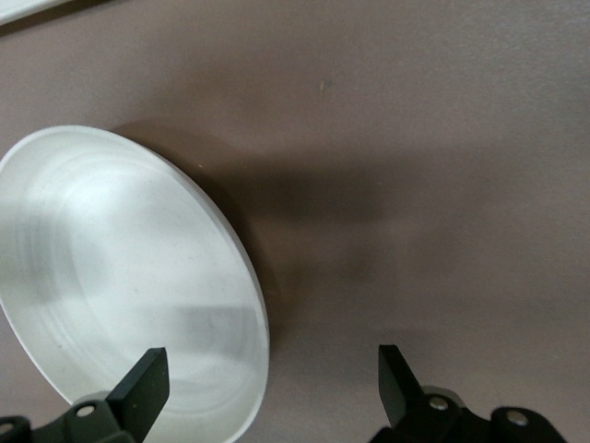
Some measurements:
[request] Which has the lower depth value, the spot at (217, 332) or the spot at (542, 220)? Tell me briefly.
[reply] The spot at (542, 220) is closer to the camera.
[request] From the camera, how far is the plate at (120, 277)? Tell me briefly.
[reply] 217 millimetres, roughly.
[request] Give the depth of the spot at (552, 414) relative to the camera. Tell me briefly.
[reply] Estimated at 147 millimetres.
